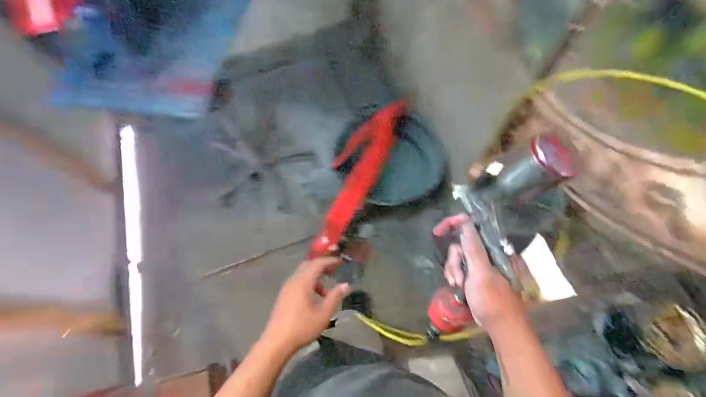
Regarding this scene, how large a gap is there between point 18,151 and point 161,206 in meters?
0.611

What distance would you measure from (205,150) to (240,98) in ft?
1.135

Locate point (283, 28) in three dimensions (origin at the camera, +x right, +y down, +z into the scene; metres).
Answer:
(-0.311, -0.759, 1.553)

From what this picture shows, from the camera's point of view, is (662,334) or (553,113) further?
(553,113)

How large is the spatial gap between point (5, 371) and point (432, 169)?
6.121 feet

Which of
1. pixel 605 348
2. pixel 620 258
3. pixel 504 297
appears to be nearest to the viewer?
pixel 504 297

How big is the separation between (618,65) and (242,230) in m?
1.772

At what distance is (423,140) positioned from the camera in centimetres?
147.8

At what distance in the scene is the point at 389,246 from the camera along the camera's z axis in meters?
1.602

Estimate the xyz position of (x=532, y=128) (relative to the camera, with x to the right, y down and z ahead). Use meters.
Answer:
(0.541, -0.212, 1.045)

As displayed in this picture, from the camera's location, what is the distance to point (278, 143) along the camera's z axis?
1772 mm

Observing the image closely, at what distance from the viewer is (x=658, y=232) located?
808mm

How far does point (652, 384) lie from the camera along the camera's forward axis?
1.854 ft

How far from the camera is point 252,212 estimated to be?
1912 mm

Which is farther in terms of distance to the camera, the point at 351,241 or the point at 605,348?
the point at 351,241

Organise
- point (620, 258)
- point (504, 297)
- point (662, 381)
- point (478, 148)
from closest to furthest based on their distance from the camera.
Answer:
point (504, 297) < point (662, 381) < point (620, 258) < point (478, 148)

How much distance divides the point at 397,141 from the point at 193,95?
96.3 cm

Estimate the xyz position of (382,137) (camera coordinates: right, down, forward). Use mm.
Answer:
(130, -270, 1531)

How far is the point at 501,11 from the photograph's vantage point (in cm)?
98.1

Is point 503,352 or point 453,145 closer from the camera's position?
point 503,352

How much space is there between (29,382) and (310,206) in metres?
1.360

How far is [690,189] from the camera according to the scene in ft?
2.311

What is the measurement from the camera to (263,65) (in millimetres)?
1599
